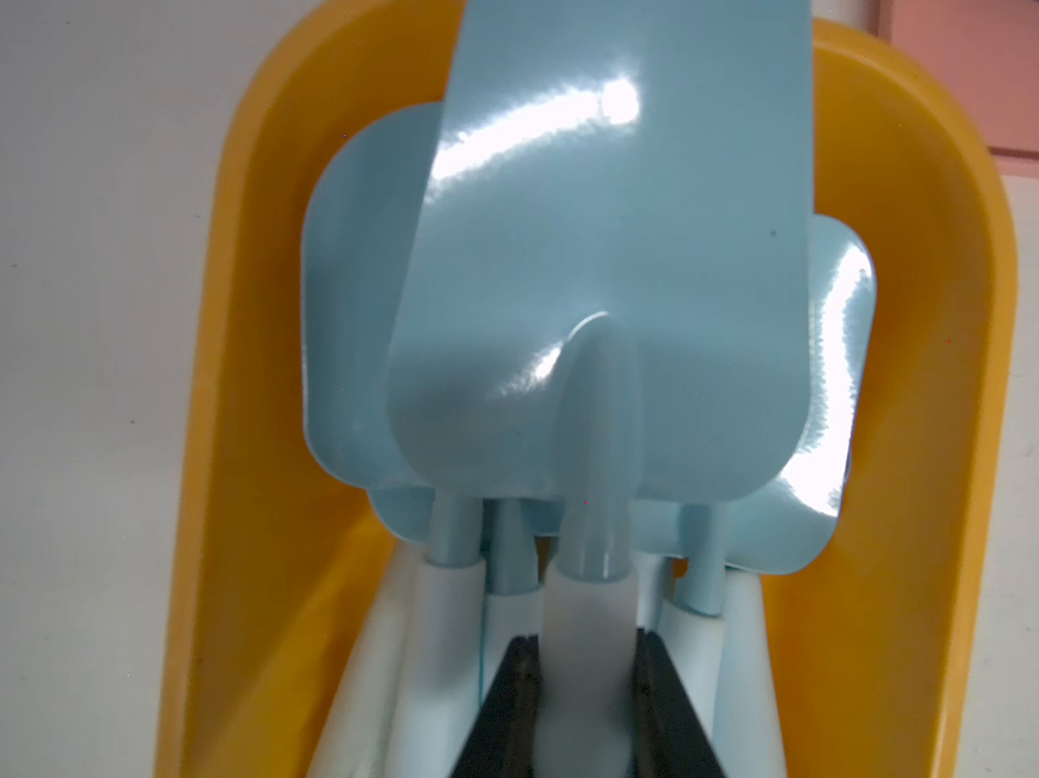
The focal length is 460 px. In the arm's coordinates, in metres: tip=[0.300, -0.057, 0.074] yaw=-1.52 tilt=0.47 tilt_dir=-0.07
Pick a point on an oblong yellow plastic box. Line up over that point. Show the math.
Oblong yellow plastic box: pixel (929, 421)
Where the gripper would land: (586, 652)
Gap right in the picture ≈ 0.080 m
Gap up in the picture ≈ 0.045 m
Picture right, in the arm's axes = (cos(yaw), sin(yaw)) = (cos(-1.52), sin(-1.52)) = (0.051, -0.999)
Picture up, in the arm's axes = (-sin(yaw), cos(yaw)) = (0.999, 0.051)
Move = gap right × picture right + gap up × picture up = 0.080 × (0.051, -0.999) + 0.045 × (0.999, 0.051) = (0.049, -0.078) m
New position = tip + move = (0.300, -0.057) + (0.049, -0.078) = (0.349, -0.135) m
Length of the move = √(0.049² + (-0.078)²) = 0.092 m
Lined up to begin with (within 0.02 m)? 0.092 ≥ 0.02, so no
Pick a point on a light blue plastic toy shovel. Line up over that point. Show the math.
Light blue plastic toy shovel: pixel (597, 281)
Where the gripper would land: (586, 652)
Gap right in the picture ≈ 0.002 m
Gap up in the picture ≈ 0.071 m
Picture right, in the arm's axes = (cos(yaw), sin(yaw)) = (cos(-1.52), sin(-1.52)) = (0.051, -0.999)
Picture up, in the arm's axes = (-sin(yaw), cos(yaw)) = (0.999, 0.051)
Move = gap right × picture right + gap up × picture up = 0.002 × (0.051, -0.999) + 0.071 × (0.999, 0.051) = (0.071, 0.002) m
New position = tip + move = (0.300, -0.057) + (0.071, 0.002) = (0.371, -0.055) m
Length of the move = √(0.071² + 0.002²) = 0.071 m
Lined up to begin with (within 0.02 m)? 0.071 ≥ 0.02, so no
